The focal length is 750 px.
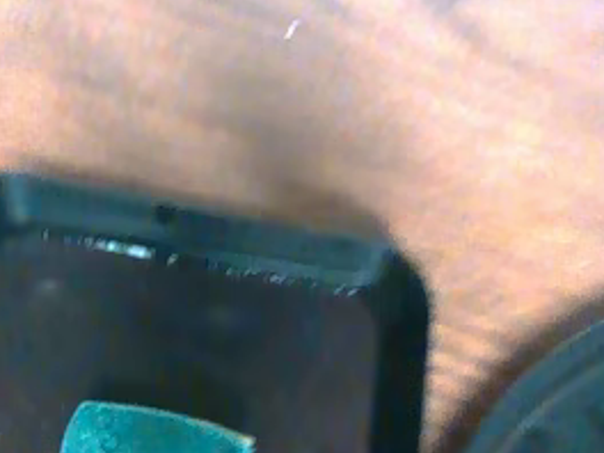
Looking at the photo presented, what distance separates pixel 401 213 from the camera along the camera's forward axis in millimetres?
350

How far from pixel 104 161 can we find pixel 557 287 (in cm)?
21.1

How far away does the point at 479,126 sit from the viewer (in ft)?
1.24

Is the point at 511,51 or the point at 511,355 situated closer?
the point at 511,355

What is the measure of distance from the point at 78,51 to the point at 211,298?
139 millimetres

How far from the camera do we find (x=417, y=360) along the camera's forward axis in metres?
0.29

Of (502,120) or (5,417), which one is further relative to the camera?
(502,120)

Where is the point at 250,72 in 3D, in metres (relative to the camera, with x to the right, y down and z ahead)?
(-0.026, -0.075, 0.364)

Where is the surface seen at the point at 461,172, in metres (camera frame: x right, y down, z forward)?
(0.072, -0.025, 0.364)

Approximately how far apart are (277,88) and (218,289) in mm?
108

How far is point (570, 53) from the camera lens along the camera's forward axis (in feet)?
1.33

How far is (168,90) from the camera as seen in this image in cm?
35.1

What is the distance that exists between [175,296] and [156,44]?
13.0 centimetres

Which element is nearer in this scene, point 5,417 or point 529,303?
point 5,417

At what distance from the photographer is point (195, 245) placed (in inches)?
12.07

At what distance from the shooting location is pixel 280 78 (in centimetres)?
36.6

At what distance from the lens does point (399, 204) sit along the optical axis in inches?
13.82

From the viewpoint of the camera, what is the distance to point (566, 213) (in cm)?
36.7

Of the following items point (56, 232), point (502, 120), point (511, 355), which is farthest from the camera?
point (502, 120)

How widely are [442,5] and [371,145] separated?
0.10 metres

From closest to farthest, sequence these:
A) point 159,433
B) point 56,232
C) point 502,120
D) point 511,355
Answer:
point 159,433, point 56,232, point 511,355, point 502,120

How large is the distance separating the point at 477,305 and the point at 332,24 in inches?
6.16

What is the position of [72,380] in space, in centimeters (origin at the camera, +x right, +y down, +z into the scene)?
(-9.2, 6.2, 28.6)
